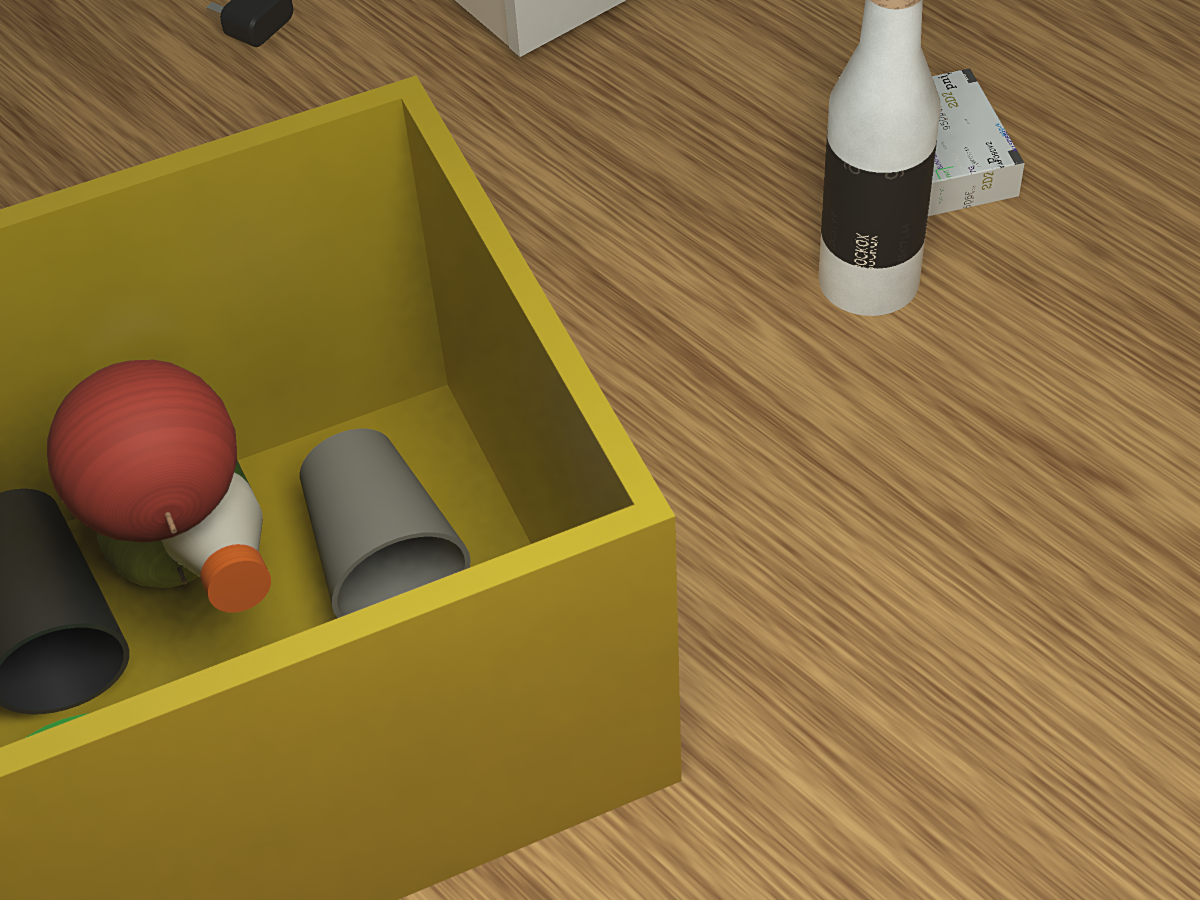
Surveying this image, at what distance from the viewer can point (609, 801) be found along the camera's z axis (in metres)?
0.96

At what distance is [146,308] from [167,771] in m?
0.30

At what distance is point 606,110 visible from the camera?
1283mm

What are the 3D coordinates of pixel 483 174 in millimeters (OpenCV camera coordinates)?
(-73, -174, 1251)

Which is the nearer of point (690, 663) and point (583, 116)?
point (690, 663)

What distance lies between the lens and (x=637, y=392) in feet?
3.72

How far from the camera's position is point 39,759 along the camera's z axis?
74.9 cm

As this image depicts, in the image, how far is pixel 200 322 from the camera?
3.358ft

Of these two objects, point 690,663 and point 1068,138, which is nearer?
point 690,663

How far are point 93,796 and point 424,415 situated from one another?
39.4cm

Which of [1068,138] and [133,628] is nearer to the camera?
[133,628]

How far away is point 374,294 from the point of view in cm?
106.2

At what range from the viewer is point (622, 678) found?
2.895 ft

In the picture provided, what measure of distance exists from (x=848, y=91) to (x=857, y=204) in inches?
2.76

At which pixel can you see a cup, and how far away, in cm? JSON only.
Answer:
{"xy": [48, 603], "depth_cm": 97.5}

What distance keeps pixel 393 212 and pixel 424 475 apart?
0.16 m

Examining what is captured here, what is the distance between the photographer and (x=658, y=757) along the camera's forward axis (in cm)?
95.1

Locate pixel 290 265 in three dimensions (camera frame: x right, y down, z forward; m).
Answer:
(-0.159, -0.095, 1.021)
